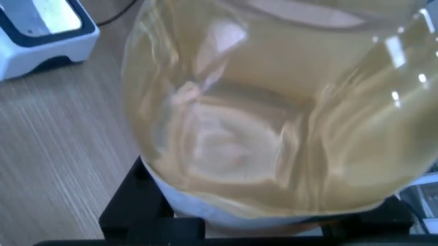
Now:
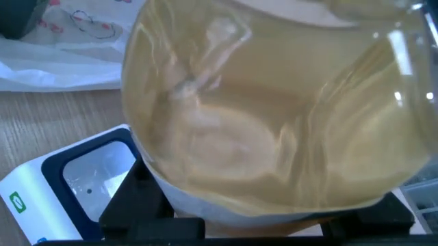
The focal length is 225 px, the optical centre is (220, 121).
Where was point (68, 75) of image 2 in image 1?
out of view
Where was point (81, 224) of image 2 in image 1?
[13, 31]
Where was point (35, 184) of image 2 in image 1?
out of view
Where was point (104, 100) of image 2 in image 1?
out of view
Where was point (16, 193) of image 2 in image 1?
out of view
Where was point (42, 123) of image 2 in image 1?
out of view
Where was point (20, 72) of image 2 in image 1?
out of view
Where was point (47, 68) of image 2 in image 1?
out of view
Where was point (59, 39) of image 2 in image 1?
out of view
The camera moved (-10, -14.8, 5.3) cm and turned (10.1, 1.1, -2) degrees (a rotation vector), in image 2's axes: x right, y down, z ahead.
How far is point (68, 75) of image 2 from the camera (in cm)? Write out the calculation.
Match in image 1: out of view, so can't triangulate
Depth ≈ 24.8 cm
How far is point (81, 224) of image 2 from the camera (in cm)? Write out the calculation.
Match in image 1: (13, 31)
Lens distortion: small
With the camera's turn undone = (13, 31) rotated by (-10.1, -1.1, 2) degrees = (19, 66)
Shift in y = 66 − 224 = -158 px
Pixels from centre = 66 − 121 = -55 px
Depth = (focal length × move down − pixels from centre × move ahead) / shift = (225 × (-14.8) − (-55) × 5.3) / (-158) = (-3330 − (-291.5)) / (-158) = -3038.5 / (-158) = 19.2 cm
